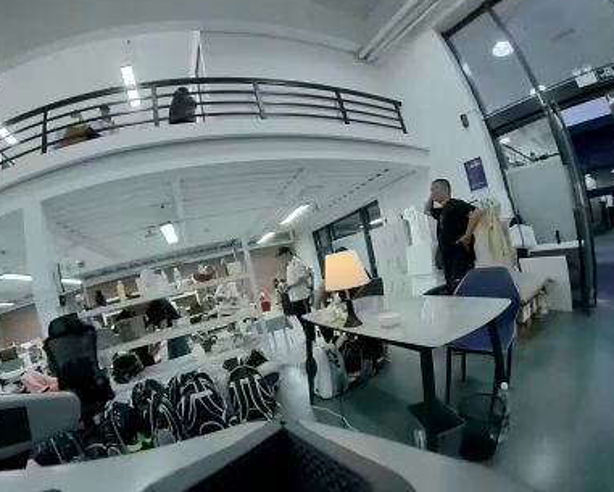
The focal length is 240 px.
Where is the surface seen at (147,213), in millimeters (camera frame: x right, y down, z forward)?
(-2654, -654, 3707)

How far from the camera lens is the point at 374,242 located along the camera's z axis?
4827 millimetres

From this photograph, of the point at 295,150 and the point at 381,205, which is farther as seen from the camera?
the point at 381,205

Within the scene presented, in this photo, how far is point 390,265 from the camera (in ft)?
14.71

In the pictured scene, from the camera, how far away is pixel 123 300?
200.3 centimetres

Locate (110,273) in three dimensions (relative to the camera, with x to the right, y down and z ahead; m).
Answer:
(-2.362, 0.220, 2.420)

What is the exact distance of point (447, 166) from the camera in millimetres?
3750

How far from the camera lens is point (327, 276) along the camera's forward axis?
1.15m

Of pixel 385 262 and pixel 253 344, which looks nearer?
pixel 253 344

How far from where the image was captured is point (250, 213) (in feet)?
17.27

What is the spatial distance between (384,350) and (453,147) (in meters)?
3.33

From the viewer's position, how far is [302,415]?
4.975 feet

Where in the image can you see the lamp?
(347,275)

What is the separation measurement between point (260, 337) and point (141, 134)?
8.462 feet

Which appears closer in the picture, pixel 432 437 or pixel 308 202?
pixel 432 437

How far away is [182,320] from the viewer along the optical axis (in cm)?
241.1

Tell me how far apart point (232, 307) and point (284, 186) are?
2628mm

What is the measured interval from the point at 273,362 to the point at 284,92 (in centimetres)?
344.2
